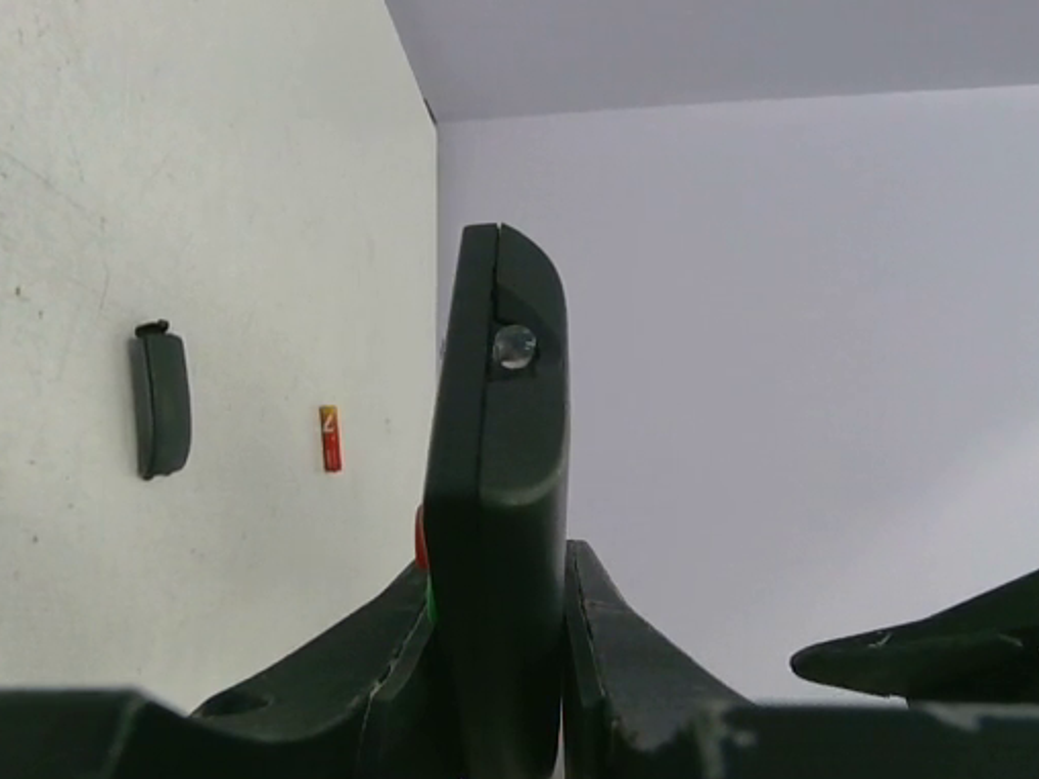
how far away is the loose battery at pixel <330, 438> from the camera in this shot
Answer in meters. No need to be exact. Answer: 0.52 meters.
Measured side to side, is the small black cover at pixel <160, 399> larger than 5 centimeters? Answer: No.
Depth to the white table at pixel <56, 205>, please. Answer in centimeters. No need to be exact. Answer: 27 centimeters.
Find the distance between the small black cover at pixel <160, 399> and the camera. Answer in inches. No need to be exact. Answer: 12 inches.
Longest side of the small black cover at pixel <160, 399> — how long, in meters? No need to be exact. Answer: 0.06 meters.
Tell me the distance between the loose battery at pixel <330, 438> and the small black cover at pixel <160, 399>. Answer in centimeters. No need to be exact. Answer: 21 centimeters.
